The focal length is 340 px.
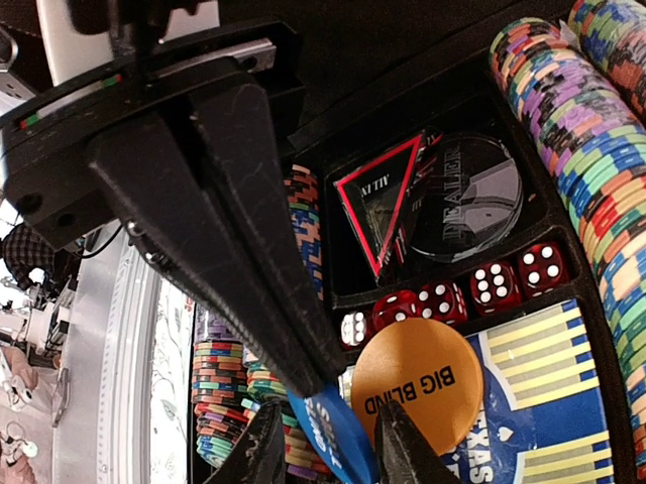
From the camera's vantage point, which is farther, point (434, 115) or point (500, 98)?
point (434, 115)

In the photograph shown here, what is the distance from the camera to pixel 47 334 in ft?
2.570

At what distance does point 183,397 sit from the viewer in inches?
9.12

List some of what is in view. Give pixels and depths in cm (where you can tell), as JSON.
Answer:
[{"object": "see-through disc", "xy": [469, 197]}, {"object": "blue disc", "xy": [325, 432], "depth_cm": 8.9}, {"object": "orange disc", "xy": [417, 383], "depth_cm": 10.1}]

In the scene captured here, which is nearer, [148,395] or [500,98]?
[500,98]

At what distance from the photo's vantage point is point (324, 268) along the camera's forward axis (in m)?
0.160

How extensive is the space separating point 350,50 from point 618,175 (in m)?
0.139

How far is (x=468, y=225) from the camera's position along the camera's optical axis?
12.9 centimetres

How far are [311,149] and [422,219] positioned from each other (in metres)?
0.071

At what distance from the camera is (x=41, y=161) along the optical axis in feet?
0.190

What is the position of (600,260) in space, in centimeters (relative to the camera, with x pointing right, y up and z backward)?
(7.7, -0.6, -7.5)

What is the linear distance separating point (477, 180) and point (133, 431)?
0.358 m

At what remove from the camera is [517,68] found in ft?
0.342

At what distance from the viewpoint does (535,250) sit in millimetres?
101

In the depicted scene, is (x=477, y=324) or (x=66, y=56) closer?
(x=66, y=56)

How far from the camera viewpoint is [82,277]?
0.683m

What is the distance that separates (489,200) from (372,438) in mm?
100

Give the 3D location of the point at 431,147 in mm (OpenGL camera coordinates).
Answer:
(43, 38, -132)
